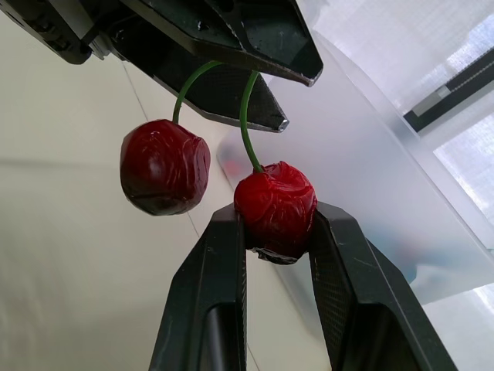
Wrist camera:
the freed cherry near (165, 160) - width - 2.7 cm
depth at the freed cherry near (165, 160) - 8.7 cm
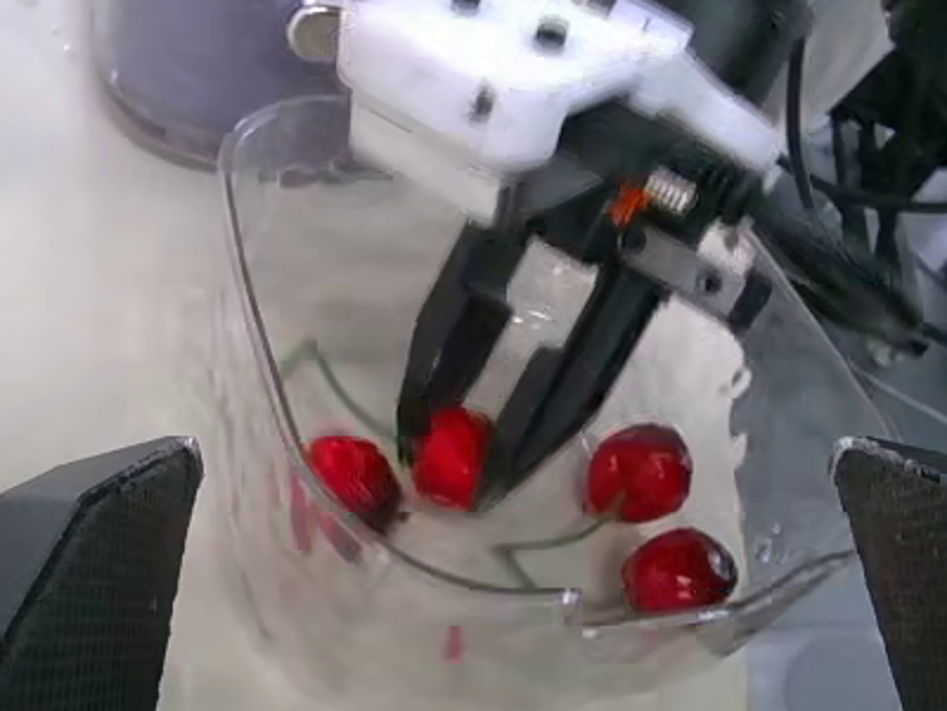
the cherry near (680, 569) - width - 2.0 cm
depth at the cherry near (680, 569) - 24.0 cm
